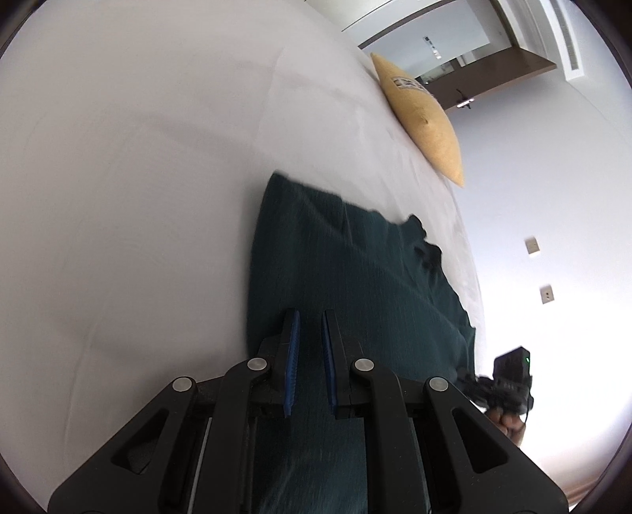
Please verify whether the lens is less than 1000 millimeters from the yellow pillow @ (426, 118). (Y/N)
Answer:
Y
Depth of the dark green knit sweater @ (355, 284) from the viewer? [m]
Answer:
0.171
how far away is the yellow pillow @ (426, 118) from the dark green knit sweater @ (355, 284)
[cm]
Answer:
65.7
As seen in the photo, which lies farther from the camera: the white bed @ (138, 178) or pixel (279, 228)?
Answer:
pixel (279, 228)
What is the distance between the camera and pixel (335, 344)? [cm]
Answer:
9.0
